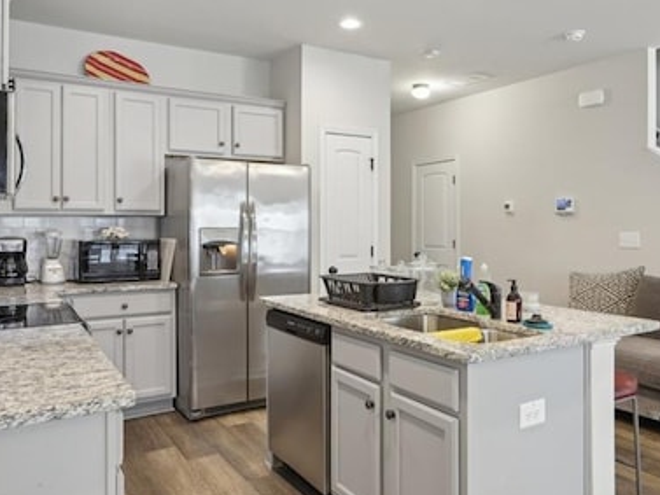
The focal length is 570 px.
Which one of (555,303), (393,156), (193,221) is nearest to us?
(193,221)

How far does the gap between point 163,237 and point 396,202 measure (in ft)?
12.0

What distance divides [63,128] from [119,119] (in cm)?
37

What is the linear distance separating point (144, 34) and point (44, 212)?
147 centimetres

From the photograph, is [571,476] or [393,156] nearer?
[571,476]

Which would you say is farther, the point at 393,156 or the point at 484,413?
the point at 393,156

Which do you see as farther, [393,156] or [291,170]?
[393,156]

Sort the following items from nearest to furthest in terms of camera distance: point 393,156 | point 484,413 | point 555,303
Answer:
1. point 484,413
2. point 555,303
3. point 393,156

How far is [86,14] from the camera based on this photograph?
3790 millimetres

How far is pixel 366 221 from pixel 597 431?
288cm

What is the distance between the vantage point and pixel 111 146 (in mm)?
4037

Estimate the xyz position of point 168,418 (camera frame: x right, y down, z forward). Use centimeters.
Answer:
(-110, 117, 403)

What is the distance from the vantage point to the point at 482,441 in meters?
1.90

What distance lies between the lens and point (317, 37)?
4216 mm

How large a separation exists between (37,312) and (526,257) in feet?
14.1

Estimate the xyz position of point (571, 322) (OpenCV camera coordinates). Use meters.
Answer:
(0.98, 0.30, 2.31)

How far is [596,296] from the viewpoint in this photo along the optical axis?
441 centimetres

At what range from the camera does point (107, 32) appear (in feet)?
13.6

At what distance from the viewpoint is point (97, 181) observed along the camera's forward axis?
4.02m

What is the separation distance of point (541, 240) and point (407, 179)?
2.15m

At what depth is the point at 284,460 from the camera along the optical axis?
3032 millimetres

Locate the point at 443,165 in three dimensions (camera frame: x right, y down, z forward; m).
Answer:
(1.30, -0.95, 6.47)

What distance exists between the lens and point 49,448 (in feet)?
4.39
